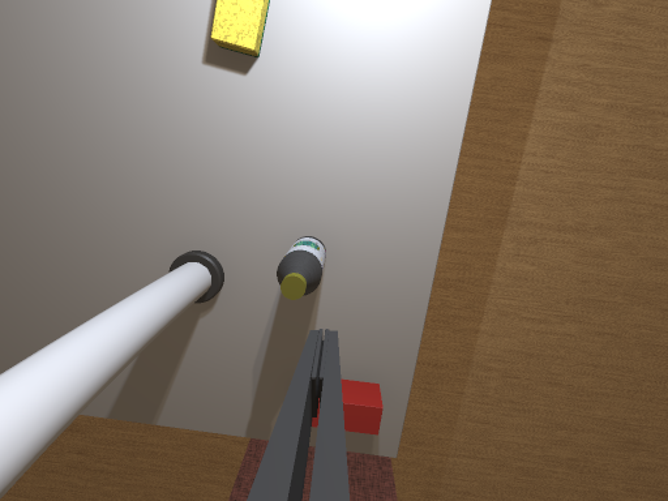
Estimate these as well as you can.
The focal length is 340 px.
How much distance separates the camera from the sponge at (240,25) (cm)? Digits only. 47.7
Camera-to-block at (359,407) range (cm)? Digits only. 56.6
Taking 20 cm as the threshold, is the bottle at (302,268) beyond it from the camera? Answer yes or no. yes
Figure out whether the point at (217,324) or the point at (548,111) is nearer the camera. point at (217,324)
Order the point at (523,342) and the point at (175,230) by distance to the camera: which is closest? point at (175,230)
